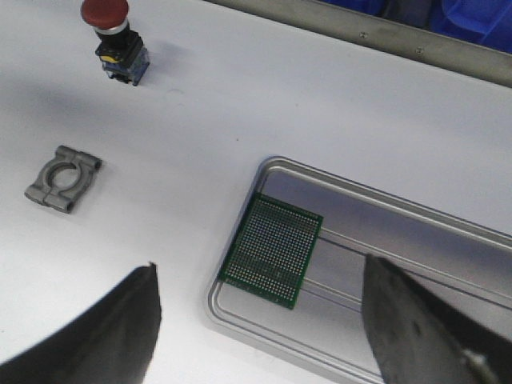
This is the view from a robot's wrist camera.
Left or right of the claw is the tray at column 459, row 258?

right

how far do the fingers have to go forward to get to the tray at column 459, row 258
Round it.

16 centimetres

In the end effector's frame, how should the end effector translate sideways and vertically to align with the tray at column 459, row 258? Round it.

16 centimetres right and 9 centimetres down

